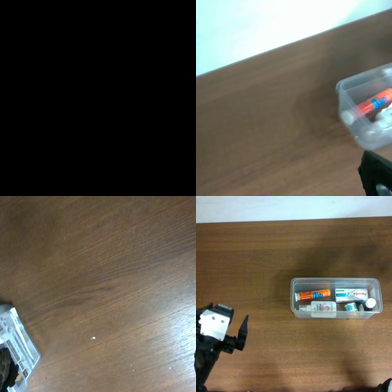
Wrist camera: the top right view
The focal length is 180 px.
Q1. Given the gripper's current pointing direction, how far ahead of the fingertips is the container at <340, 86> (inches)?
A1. Around 10.4 inches to go.

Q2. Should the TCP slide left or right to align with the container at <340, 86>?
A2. Looks like right.

